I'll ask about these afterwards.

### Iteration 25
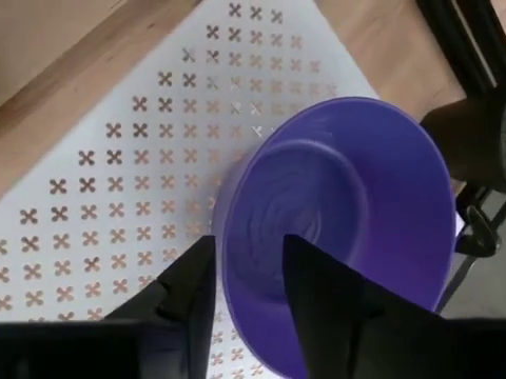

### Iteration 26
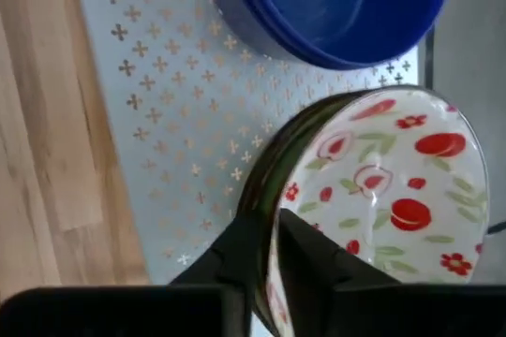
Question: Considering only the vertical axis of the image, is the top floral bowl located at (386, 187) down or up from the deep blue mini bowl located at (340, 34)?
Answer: down

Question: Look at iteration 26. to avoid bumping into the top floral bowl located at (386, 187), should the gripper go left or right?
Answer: left

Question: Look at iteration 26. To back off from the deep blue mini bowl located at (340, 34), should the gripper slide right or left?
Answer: left

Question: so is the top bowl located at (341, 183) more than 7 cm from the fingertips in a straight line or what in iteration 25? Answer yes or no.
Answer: yes

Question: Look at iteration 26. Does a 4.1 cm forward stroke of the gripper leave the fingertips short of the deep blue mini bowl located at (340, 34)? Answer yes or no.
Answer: yes

